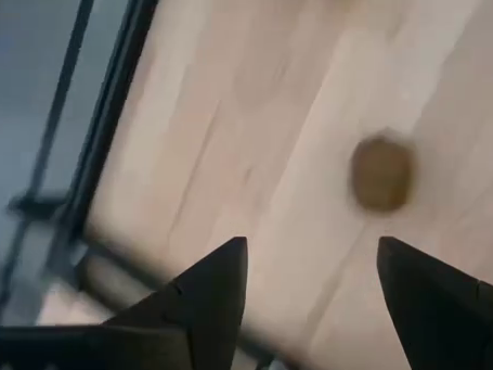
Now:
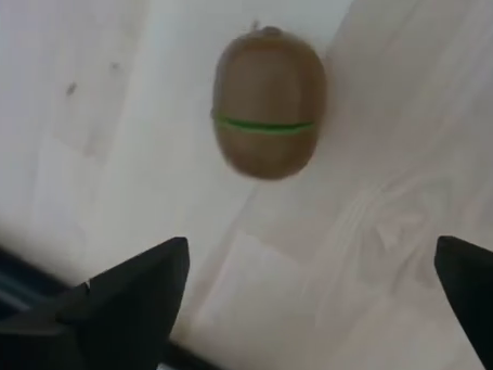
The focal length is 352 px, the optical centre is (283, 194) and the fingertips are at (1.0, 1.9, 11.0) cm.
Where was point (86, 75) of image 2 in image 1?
[260, 163]
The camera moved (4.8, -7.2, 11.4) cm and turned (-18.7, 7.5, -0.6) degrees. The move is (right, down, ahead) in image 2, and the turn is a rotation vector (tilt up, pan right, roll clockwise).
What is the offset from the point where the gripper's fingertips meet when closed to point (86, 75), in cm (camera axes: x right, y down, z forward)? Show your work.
Same point in image 1: (260, 163)
Lens distortion: small
Without the rotation = (260, 163) rotated by (18.7, -7.5, 0.6) degrees = (209, 37)
Shift in x = 209 − 86 = 123 px
Pixels from centre = 209 − 283 = -74 px
Depth = (focal length × move right − pixels from centre × move ahead) ÷ shift = (352 × 4.8 − (-74) × 11.4) ÷ 123 = (1689.6 − (-843.6)) ÷ 123 = 2533.2 ÷ 123 = 20.6 cm
Right of the camera ≈ -11.7 cm
Down from the camera ≈ -7.0 cm
From the fingertips = (right, down, depth) − fingertips = (-11.7, -7.0, 20.6) − (1.0, 1.9, 11.0) = (-12.7, -8.9, 9.6) cm
Would the fingertips close on that exact spot? no
